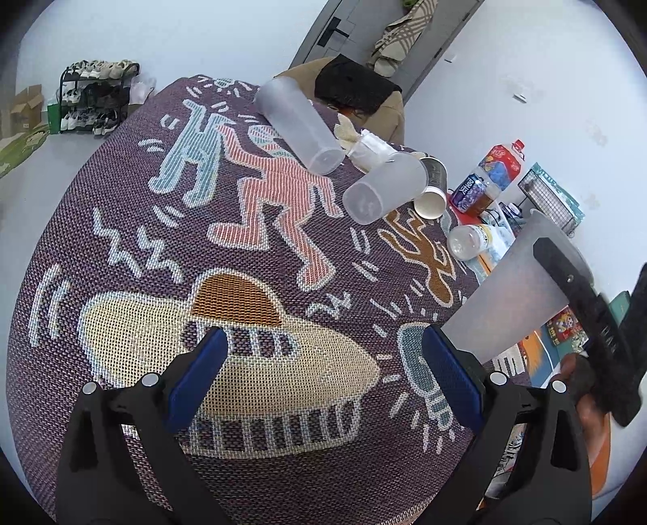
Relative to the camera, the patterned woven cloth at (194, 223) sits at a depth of 7.8 in.
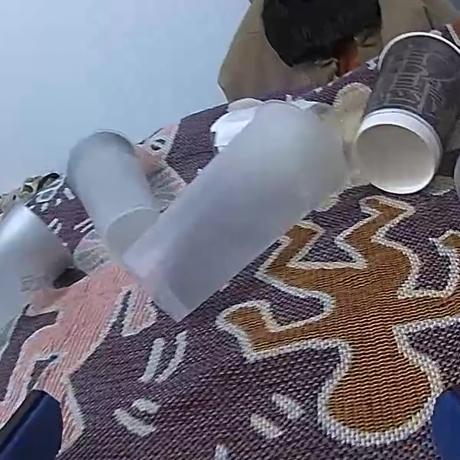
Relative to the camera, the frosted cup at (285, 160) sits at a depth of 12.1 in.
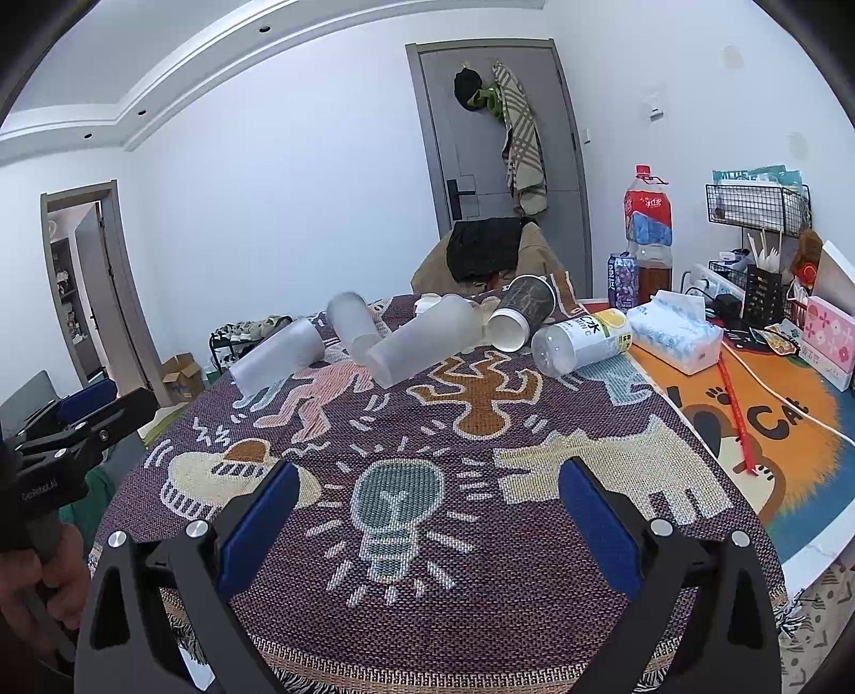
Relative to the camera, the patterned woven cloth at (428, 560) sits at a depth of 7.7 in.
